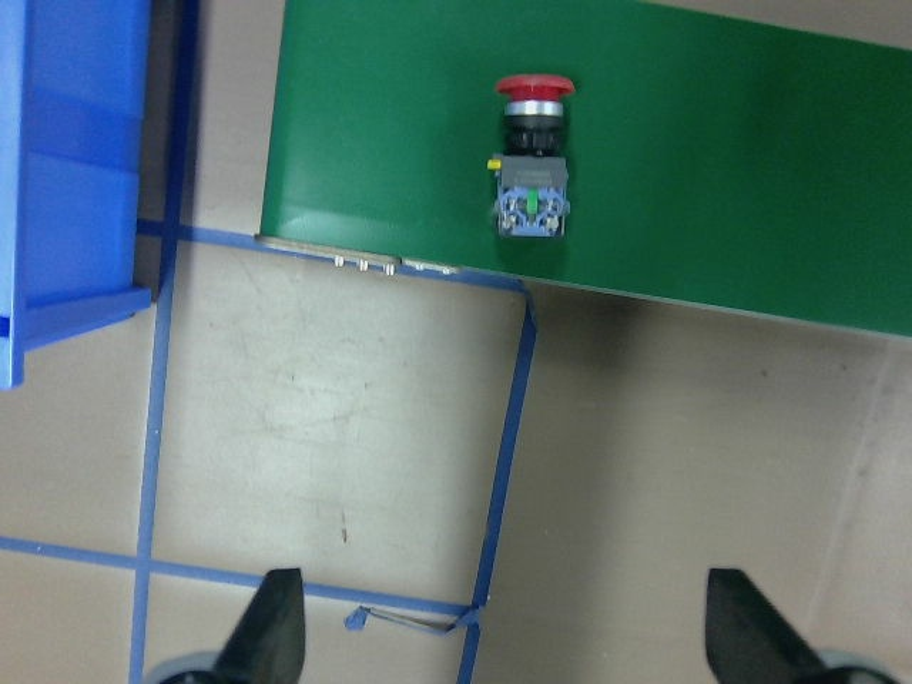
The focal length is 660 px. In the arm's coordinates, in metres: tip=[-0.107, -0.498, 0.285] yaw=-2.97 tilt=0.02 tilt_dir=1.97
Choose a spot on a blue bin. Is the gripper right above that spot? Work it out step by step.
Blue bin: pixel (74, 53)
Where the gripper would land: (479, 374)
Gap right in the picture: about -0.201 m
Gap up in the picture: about 0.185 m
Picture right, in the arm's axes = (cos(yaw), sin(yaw)) = (cos(-2.97), sin(-2.97)) = (-0.985, -0.171)
Picture up, in the arm's axes = (-sin(yaw), cos(yaw)) = (0.171, -0.985)
Move = gap right * picture right + gap up * picture up = -0.201 * (-0.985, -0.171) + 0.185 * (0.171, -0.985) = (0.230, -0.148) m
New position = tip + move = (-0.107, -0.498) + (0.230, -0.148) = (0.123, -0.646) m
Distance to move = sqrt(0.230^2 + (-0.148)^2) = 0.274 m
Lined up (within 0.02 m)? 0.274 >= 0.02, so no
